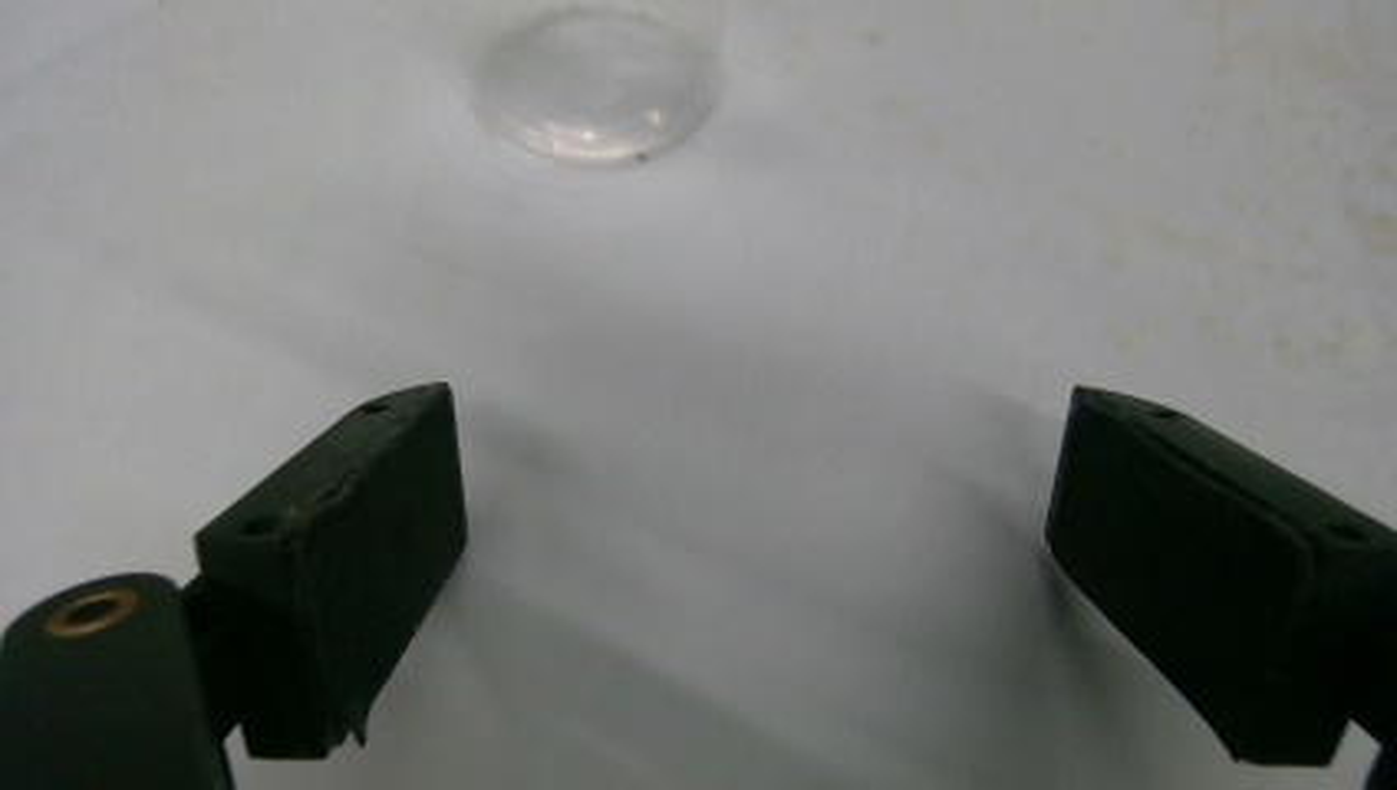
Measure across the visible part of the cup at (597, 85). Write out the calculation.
Physical size ≈ 4.8 cm
Edges: (472, 85), (716, 85)
Size in pixels = 716 − 472 = 244 px
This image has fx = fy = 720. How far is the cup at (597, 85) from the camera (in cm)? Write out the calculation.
Depth = focal length × physical size ÷ size in pixels = 720 × 4.8 ÷ 244 = 14.2 cm
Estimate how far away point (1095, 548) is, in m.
0.081
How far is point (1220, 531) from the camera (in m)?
0.065
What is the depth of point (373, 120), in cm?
13.7
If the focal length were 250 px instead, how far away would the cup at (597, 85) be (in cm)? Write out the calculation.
Depth = focal length × physical size ÷ size in pixels = 250 × 4.8 ÷ 244 = 4.9 cm
